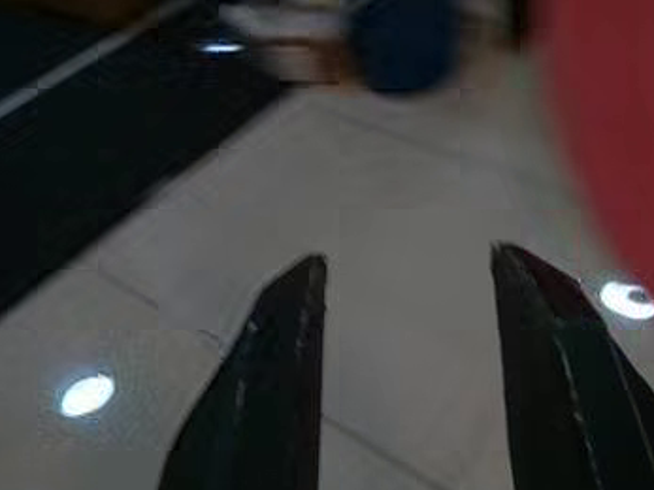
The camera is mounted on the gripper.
How far is it from point (579, 389) over to point (526, 391)? Report lengths in inches. Number only.
0.5

Any idea how far point (255, 424) is from point (257, 338)? Report lengths in inches. Number only.
0.6

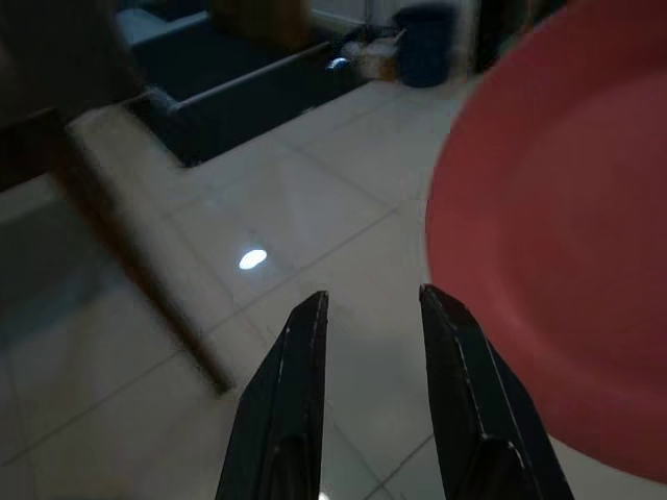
How far is it from point (523, 73) over to point (254, 477)? Report lengths in inches. Number only.
7.5

Any idea how far point (216, 373) is from point (449, 332)? Report lengths in inches. Number only.
35.4

